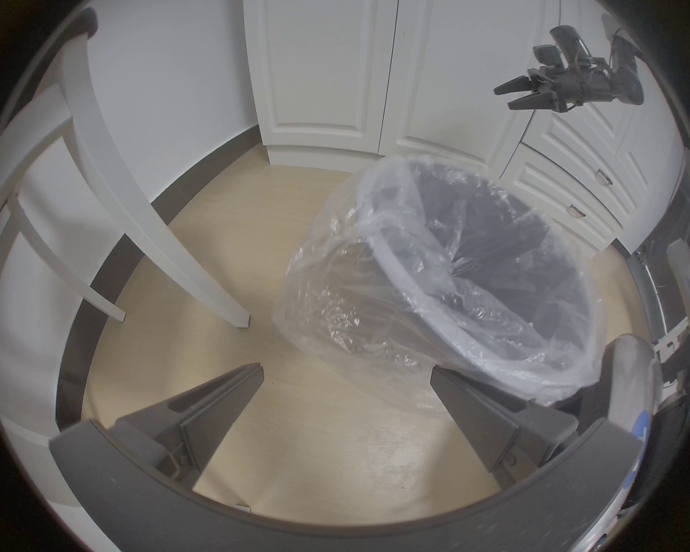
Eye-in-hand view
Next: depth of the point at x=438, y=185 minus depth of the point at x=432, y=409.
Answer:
around -6.6 cm
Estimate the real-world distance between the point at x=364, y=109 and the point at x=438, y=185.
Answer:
around 42.9 cm
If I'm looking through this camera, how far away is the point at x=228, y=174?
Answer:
around 59.7 cm
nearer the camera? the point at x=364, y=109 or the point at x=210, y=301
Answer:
the point at x=210, y=301
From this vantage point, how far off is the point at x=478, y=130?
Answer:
around 35.7 cm
